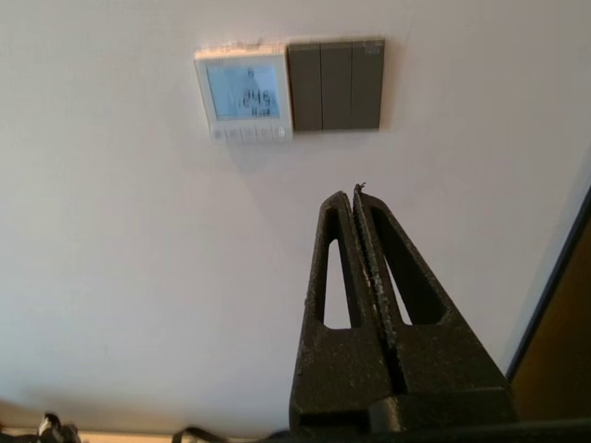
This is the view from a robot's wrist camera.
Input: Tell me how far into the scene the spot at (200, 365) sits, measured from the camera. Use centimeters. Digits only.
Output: 62.4
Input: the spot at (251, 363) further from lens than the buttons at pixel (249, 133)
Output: Yep
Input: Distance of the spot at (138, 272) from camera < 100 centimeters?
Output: Yep
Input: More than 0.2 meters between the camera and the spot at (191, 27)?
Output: Yep
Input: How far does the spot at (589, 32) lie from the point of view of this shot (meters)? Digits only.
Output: 0.339
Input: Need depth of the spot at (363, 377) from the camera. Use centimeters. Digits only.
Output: 7.2
